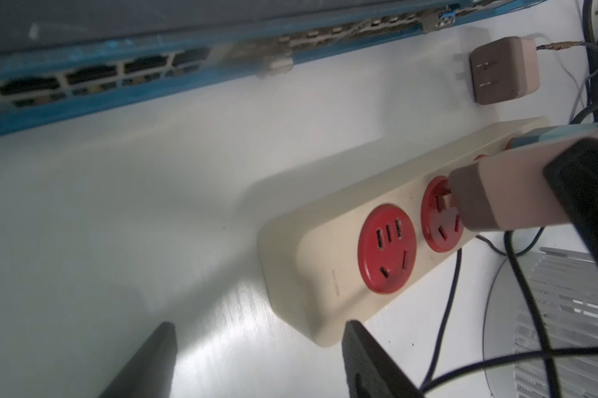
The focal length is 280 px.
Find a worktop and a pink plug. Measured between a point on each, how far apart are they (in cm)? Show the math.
Worktop: at (78, 229), depth: about 9.3 cm
Pink plug: at (497, 196), depth: about 11.0 cm
Offset in the image plane: about 15.7 cm
Depth offset = 11.0 - 9.3 = 1.7 cm
Distance = sqrt(offset in the image plane^2 + depth offset^2) = sqrt(15.7^2 + 1.7^2) = 15.8 cm
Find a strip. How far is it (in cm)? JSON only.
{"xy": [318, 255], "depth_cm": 10.5}
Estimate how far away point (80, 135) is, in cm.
9.4
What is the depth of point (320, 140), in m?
0.142
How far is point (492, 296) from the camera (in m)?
0.219
